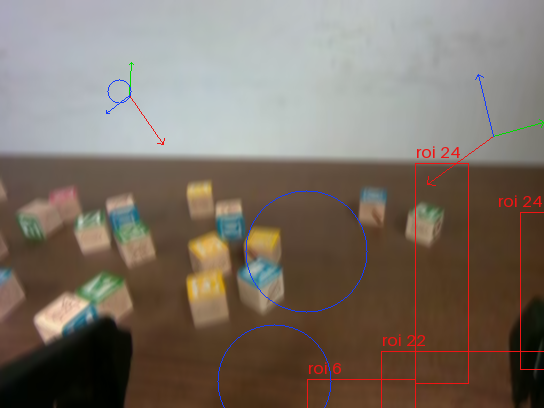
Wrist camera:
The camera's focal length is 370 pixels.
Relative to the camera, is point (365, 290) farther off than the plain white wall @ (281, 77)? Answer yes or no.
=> no
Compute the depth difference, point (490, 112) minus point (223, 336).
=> 22.7 cm
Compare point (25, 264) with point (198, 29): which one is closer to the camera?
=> point (25, 264)
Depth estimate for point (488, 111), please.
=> 54.1 cm
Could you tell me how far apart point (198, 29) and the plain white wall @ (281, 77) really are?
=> 13.7 cm
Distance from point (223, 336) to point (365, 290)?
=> 13.7 cm
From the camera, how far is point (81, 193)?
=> 56.2 cm
